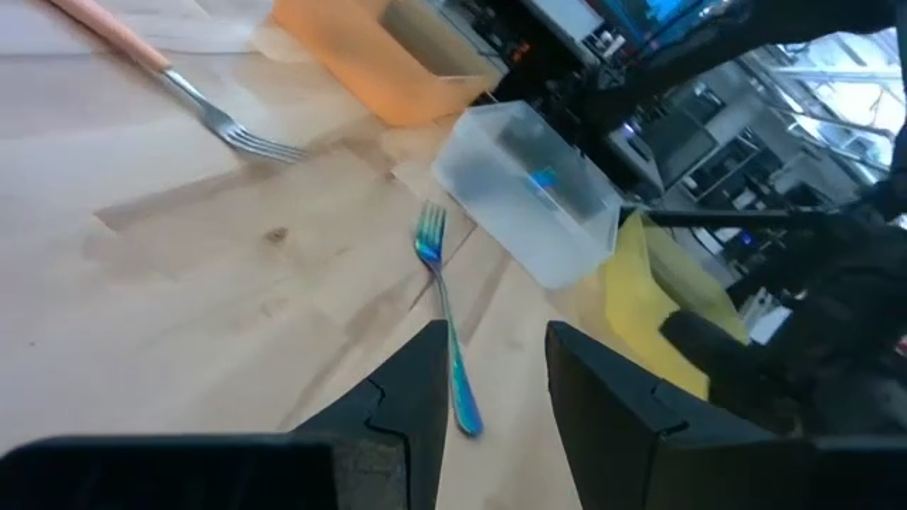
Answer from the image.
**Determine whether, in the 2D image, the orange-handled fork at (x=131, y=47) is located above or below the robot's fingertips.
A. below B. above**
B. above

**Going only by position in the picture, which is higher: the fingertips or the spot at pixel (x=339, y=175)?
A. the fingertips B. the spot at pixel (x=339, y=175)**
B. the spot at pixel (x=339, y=175)

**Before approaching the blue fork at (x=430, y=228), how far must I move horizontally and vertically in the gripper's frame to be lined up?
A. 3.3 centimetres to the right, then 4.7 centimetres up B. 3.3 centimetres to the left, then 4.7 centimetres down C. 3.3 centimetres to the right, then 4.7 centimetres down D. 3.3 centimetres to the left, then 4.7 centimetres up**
B. 3.3 centimetres to the left, then 4.7 centimetres down

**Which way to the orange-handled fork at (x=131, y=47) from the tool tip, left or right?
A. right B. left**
B. left

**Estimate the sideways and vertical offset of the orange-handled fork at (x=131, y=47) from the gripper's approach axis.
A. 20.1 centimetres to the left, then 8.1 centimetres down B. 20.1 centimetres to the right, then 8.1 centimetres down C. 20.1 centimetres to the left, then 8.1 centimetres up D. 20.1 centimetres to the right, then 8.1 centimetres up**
C. 20.1 centimetres to the left, then 8.1 centimetres up

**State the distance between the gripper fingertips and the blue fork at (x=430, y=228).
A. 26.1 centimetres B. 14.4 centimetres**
A. 26.1 centimetres

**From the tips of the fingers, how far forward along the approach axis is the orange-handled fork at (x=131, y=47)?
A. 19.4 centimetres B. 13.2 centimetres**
A. 19.4 centimetres

